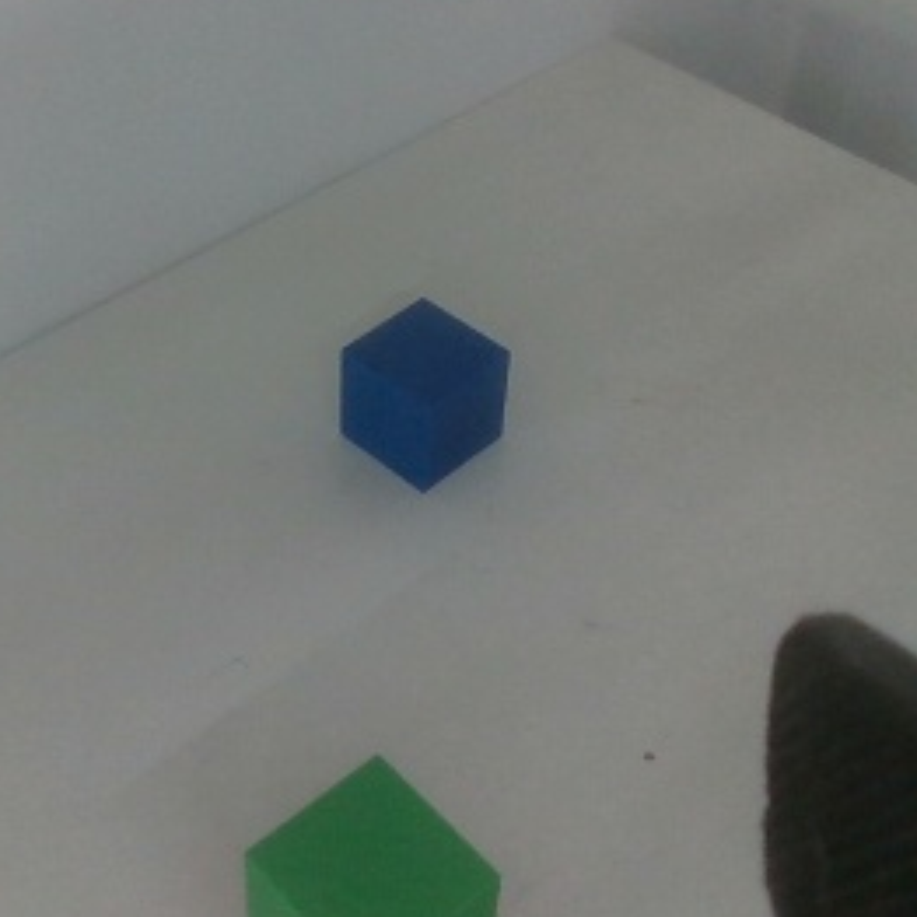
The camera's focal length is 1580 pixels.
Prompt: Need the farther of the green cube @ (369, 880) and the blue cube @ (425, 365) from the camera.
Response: the blue cube

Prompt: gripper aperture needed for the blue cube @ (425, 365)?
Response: roughly 0.07 m

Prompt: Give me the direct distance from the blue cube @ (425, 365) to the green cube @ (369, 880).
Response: roughly 0.27 m

